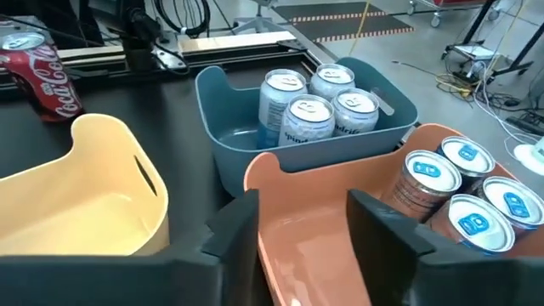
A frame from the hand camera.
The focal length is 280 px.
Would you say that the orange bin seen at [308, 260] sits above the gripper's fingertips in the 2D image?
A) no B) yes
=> A) no
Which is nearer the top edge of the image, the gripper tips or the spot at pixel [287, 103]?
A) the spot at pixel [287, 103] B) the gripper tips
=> A) the spot at pixel [287, 103]
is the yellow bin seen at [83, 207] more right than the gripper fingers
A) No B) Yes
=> A) No
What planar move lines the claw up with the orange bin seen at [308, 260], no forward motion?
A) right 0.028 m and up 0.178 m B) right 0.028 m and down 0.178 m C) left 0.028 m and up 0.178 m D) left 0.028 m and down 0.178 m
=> B) right 0.028 m and down 0.178 m
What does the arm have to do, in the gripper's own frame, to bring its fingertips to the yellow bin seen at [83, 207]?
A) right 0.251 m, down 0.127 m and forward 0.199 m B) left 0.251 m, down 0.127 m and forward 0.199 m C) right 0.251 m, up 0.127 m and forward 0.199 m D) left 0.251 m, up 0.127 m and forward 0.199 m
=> B) left 0.251 m, down 0.127 m and forward 0.199 m
